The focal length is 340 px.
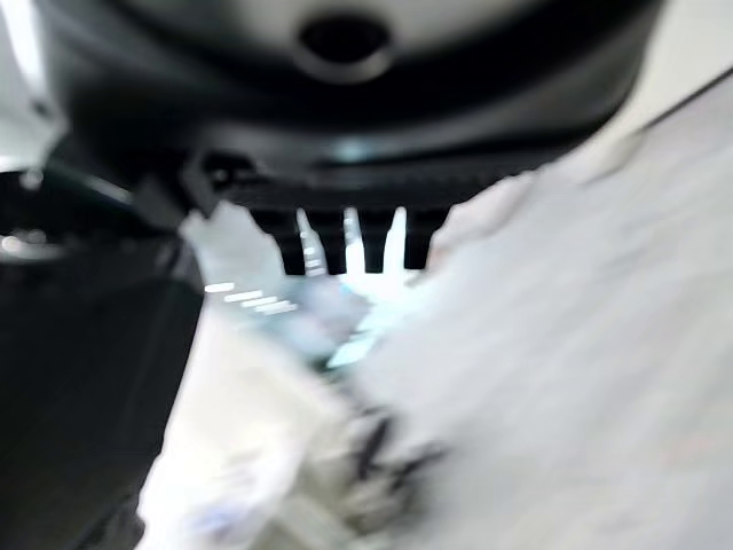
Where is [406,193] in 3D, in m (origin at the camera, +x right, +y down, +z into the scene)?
(0.008, -0.020, 0.072)

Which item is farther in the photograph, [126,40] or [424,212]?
[424,212]

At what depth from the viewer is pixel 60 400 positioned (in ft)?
0.19

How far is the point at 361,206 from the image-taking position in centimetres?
7.6

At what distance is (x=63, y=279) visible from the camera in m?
0.05

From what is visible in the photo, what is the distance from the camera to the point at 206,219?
0.07m

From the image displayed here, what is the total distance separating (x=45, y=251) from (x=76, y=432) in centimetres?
3.5

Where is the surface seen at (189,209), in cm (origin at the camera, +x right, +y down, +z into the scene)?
(-3.4, -1.5, 6.6)

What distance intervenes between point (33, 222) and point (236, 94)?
0.04 meters

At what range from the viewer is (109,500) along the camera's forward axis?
0.08 m

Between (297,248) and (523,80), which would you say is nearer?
(523,80)

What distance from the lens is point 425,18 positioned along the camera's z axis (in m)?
0.04

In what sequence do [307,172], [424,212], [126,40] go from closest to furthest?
1. [126,40]
2. [307,172]
3. [424,212]

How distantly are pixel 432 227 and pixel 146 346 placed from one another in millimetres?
75

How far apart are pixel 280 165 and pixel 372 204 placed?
2.2cm

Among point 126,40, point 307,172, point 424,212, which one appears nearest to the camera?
point 126,40

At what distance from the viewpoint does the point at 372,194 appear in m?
0.07

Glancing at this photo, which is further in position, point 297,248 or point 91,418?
point 297,248

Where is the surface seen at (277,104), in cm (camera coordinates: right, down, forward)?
(-1.3, -2.7, 5.1)

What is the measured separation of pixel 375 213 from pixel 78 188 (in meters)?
0.06

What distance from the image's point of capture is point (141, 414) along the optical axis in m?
0.08

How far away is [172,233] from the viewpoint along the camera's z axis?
0.216 ft
